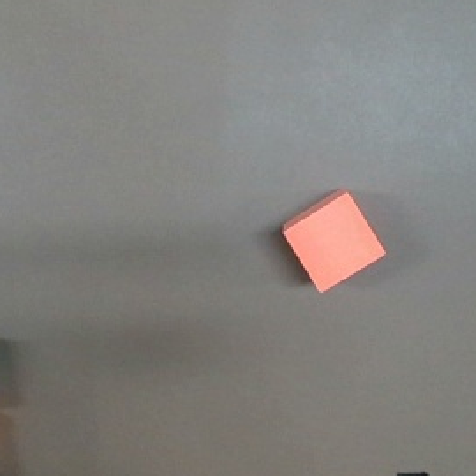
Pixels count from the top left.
From the lens, the orange block located at (334,242) is about 21.7 in away.
To grasp the orange block located at (334,242), the gripper must open about 2.4 in.
